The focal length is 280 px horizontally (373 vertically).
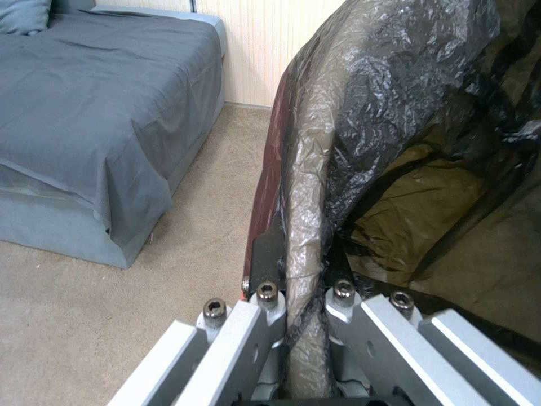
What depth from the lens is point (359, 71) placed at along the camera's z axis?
0.401ft

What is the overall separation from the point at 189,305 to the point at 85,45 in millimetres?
713

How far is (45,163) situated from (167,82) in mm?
333

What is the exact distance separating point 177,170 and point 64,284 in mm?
378

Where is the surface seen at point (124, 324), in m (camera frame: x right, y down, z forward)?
(-0.318, 0.197, 0.601)

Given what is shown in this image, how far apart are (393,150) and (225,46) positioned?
1139 millimetres

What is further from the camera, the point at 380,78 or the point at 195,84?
the point at 195,84

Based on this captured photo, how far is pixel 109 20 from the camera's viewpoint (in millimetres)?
1010

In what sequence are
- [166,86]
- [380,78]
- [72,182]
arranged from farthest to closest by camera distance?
[166,86] → [72,182] → [380,78]

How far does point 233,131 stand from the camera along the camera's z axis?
109.6 centimetres

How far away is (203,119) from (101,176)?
475 millimetres

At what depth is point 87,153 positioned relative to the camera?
0.506 meters

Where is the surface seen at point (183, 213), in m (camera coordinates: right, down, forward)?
(-0.255, 0.019, 0.822)

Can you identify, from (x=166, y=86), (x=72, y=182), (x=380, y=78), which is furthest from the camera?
(x=166, y=86)

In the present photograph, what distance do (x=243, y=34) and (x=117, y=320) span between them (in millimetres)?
891

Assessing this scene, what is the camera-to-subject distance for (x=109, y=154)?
51.8cm

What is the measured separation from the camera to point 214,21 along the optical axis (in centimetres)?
104.9

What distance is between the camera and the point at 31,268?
0.656 meters

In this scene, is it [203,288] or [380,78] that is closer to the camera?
[380,78]

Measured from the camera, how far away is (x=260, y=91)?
3.988 ft

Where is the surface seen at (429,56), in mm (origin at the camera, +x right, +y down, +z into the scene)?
(75, -53, 128)

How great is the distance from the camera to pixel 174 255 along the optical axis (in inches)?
29.06

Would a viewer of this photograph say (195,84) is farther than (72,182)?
Yes
